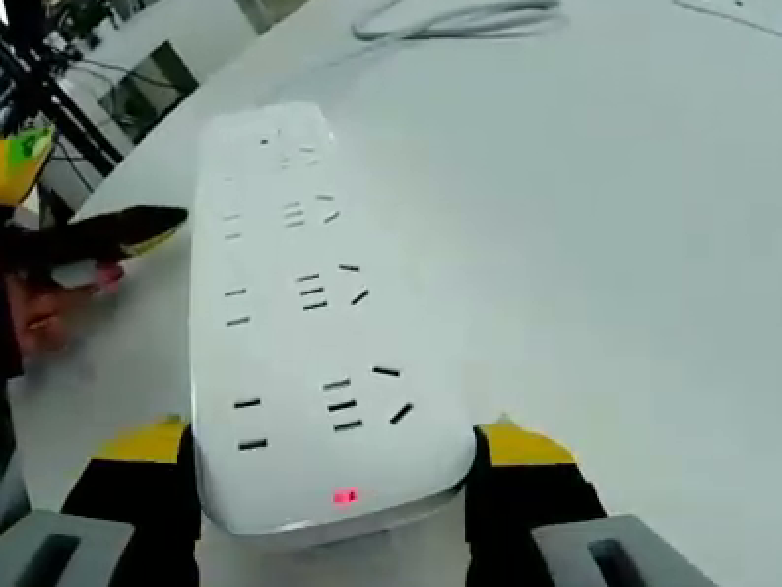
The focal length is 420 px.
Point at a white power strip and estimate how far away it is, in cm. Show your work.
Position in the image: (296, 324)
Endpoints: (188, 347), (417, 295)
Span in pixels = sqrt((417 - 188)^2 + (347 - 295)^2) = 235 px
Actual span ≈ 6.9 cm
Depth = focal length * actual span / span in pixels = 420 * 6.9 / 235 = 12.3 cm
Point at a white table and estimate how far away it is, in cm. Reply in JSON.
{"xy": [651, 274], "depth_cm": 12.3}
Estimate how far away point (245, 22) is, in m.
1.744
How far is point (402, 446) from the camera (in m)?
0.088
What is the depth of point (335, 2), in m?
0.453
